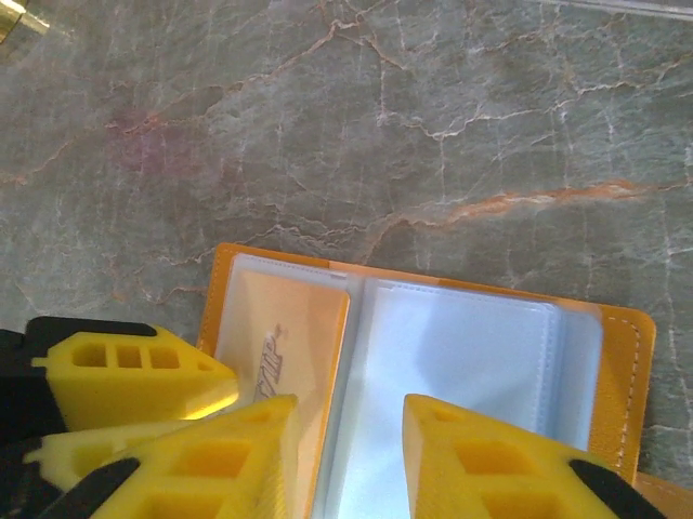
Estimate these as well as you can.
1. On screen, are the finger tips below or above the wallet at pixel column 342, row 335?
Below.
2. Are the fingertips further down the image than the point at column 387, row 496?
No.
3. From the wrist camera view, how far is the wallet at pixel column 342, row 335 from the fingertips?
5.4 centimetres.
